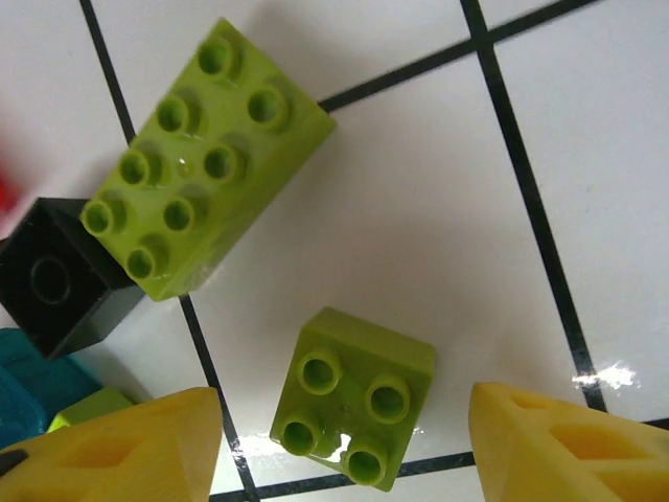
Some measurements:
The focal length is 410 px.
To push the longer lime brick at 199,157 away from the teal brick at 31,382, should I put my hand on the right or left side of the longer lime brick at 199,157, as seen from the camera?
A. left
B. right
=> A. left
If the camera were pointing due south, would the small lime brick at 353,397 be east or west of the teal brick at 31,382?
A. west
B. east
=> A. west
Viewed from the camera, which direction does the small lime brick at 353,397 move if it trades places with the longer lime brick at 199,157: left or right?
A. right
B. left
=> B. left
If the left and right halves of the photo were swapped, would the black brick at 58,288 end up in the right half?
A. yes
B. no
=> A. yes
